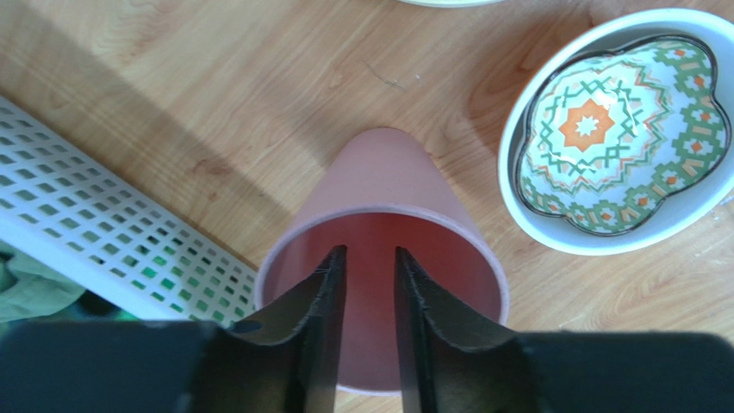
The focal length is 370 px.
Question: Measure how far the patterned bowl near column 615, row 138 is from the gripper's fingertips.
[A] 4 inches [B] 6 inches
Answer: B

Question: please estimate depth for the pink tumbler near column 388, row 181
[A] 5 inches [B] 11 inches
Answer: A

